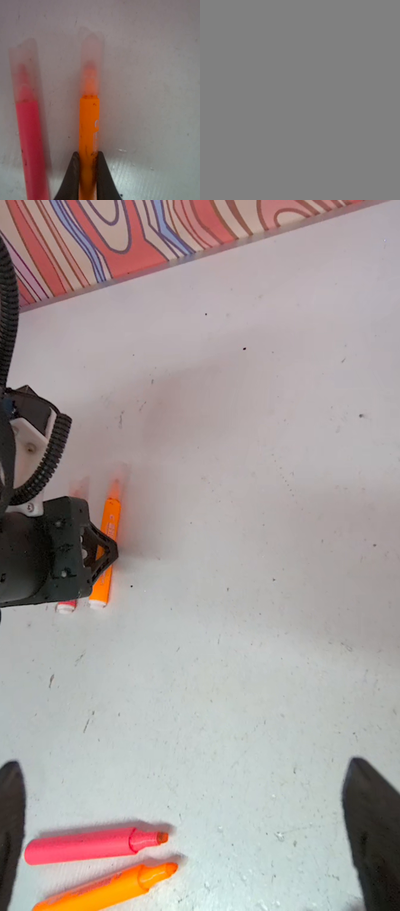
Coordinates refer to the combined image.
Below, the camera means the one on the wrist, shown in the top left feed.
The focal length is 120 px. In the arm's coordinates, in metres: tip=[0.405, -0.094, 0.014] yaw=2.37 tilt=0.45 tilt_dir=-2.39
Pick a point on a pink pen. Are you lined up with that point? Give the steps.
Pink pen: at (29, 134)
Going straight down, the gripper lands at: (85, 160)
Offset right in the image ~ -0.041 m
Offset up in the image ~ 0.022 m
Image right, in the arm's axes = (cos(yaw), sin(yaw)) = (cos(2.37), sin(2.37)) = (-0.717, 0.697)
Image up, in the arm's axes = (-sin(yaw), cos(yaw)) = (-0.697, -0.717)
Move = offset right * image right + offset up * image up = -0.041 * (-0.717, 0.697) + 0.022 * (-0.697, -0.717) = (0.014, -0.044) m
Target = tip + move = (0.405, -0.094) + (0.014, -0.044) = (0.419, -0.138) m
Distance to move = sqrt(0.014**2 + (-0.044)**2) = 0.046 m
Lined up (within 0.02 m)? 0.046 >= 0.02, so no
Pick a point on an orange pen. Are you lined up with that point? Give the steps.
Orange pen: at (88, 124)
Going straight down, the gripper lands at: (85, 160)
Offset right in the image ~ 0.002 m
Offset up in the image ~ 0.031 m
Image right, in the arm's axes = (cos(yaw), sin(yaw)) = (cos(2.37), sin(2.37)) = (-0.717, 0.697)
Image up, in the arm's axes = (-sin(yaw), cos(yaw)) = (-0.697, -0.717)
Move = offset right * image right + offset up * image up = 0.002 * (-0.717, 0.697) + 0.031 * (-0.697, -0.717) = (-0.023, -0.021) m
Target = tip + move = (0.405, -0.094) + (-0.023, -0.021) = (0.382, -0.115) m
Distance to move = sqrt((-0.023)**2 + (-0.021)**2) = 0.031 m
Lined up (within 0.02 m)? 0.031 >= 0.02, so no
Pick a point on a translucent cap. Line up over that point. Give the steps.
Translucent cap: at (92, 61)
Going straight down, the gripper lands at: (85, 160)
Offset right in the image ~ 0.005 m
Offset up in the image ~ 0.073 m
Image right, in the arm's axes = (cos(yaw), sin(yaw)) = (cos(2.37), sin(2.37)) = (-0.717, 0.697)
Image up, in the arm's axes = (-sin(yaw), cos(yaw)) = (-0.697, -0.717)
Move = offset right * image right + offset up * image up = 0.005 * (-0.717, 0.697) + 0.073 * (-0.697, -0.717) = (-0.054, -0.049) m
Target = tip + move = (0.405, -0.094) + (-0.054, -0.049) = (0.351, -0.143) m
Distance to move = sqrt((-0.054)**2 + (-0.049)**2) = 0.073 m
Lined up already (within 0.02 m)? 0.073 >= 0.02, so no
